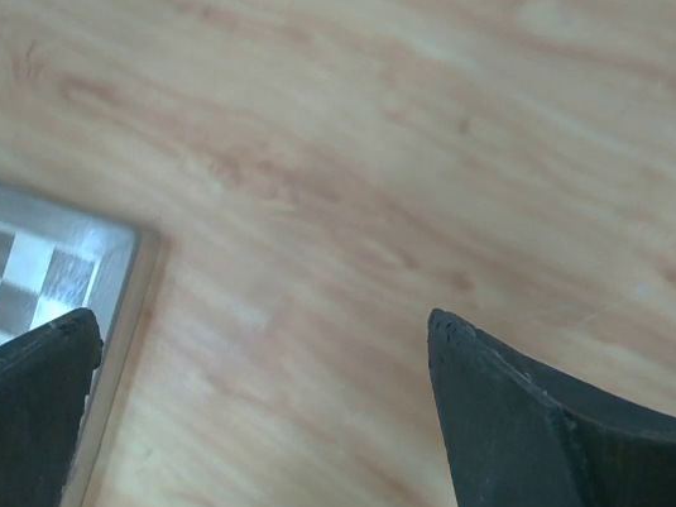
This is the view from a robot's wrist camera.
Q1. Give the depth of the point at (156, 127) relative to the camera. I need it in millimeters. Roughly is fine. Format: JSON
A1. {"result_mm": 333}

Q2. Tell me the distance from the viewpoint to the point at (434, 22). I need it in millimeters. Roughly is fine. Format: JSON
A2. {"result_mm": 308}

Q3. How much distance separates the camera from the point at (3, 202) in millimeters? Roughly is fine. Format: JSON
A3. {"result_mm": 319}

Q4. how far away is the point at (228, 358) from the camera in this shot
I need it in millimeters. Roughly is fine. Format: JSON
A4. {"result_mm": 309}

Q5. Checking: how far is the point at (230, 292) from my camera right now in millimeters? Roughly is fine. Format: JSON
A5. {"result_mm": 313}

Q6. What distance separates the point at (492, 154) from the camera in millimeters? Roughly is fine. Format: JSON
A6. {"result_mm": 296}

Q7. What depth would a depth sensor at the camera report for the point at (617, 390) in millimeters? Roughly is fine. Format: JSON
A7. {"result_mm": 275}

